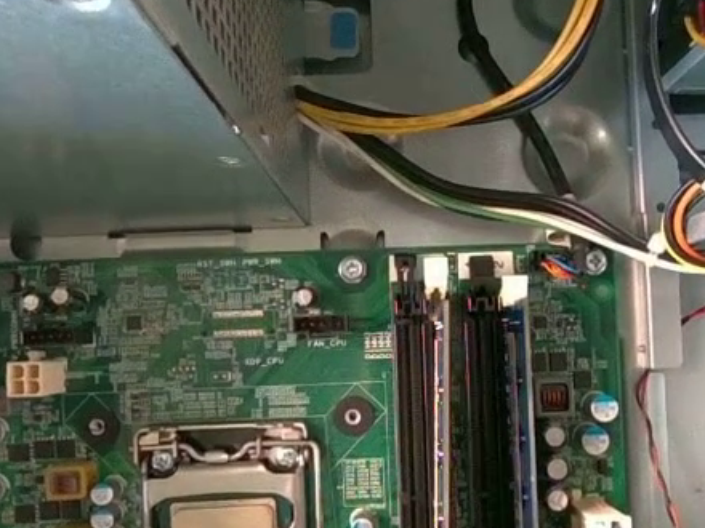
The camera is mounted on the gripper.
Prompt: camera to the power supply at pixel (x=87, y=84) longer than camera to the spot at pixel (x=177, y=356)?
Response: No.

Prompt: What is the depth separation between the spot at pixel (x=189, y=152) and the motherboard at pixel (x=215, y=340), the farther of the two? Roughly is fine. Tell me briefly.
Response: 7 cm.

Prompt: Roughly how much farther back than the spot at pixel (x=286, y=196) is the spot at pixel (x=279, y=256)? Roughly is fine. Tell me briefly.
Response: My estimate is 3 cm.

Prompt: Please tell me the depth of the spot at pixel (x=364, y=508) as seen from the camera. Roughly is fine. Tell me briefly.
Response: Somewhere near 18 cm.

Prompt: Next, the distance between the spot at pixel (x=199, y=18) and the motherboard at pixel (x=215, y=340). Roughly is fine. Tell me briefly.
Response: 12 cm

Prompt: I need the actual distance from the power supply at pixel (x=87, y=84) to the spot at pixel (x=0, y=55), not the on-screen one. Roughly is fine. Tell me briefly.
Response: 1 cm or so.

